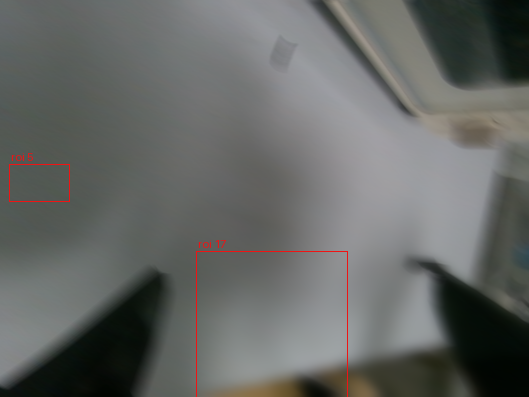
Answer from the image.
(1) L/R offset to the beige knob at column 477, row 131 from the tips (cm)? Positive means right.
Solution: 17.2
